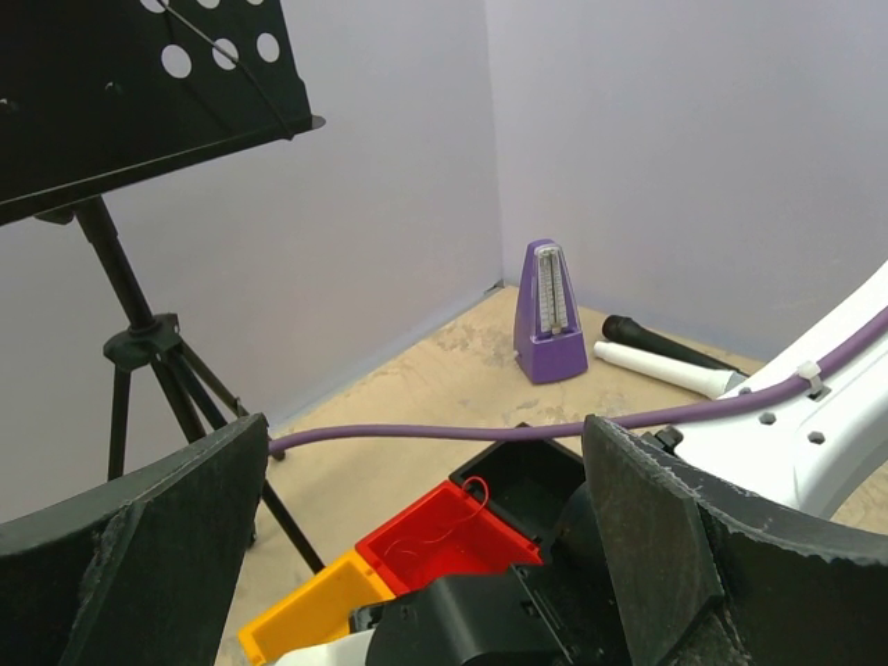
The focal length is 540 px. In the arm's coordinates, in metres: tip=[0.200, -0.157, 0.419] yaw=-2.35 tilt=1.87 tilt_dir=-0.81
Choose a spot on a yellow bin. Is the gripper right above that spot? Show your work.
Yellow bin: at (307, 618)
Where the gripper would land: (456, 618)
Offset right in the picture ~ -0.162 m
Offset up in the picture ~ 0.176 m
Picture right, in the arm's axes = (cos(yaw), sin(yaw)) = (cos(-2.35), sin(-2.35)) = (-0.703, -0.711)
Picture up, in the arm's axes = (-sin(yaw), cos(yaw)) = (0.711, -0.703)
Move = offset right * picture right + offset up * picture up = -0.162 * (-0.703, -0.711) + 0.176 * (0.711, -0.703) = (0.239, -0.009) m
Goal = tip + move = (0.200, -0.157) + (0.239, -0.009) = (0.439, -0.166) m
Length of the move = sqrt(0.239**2 + (-0.009)**2) = 0.239 m
Lined up (within 0.02 m)? 0.239 >= 0.02, so no
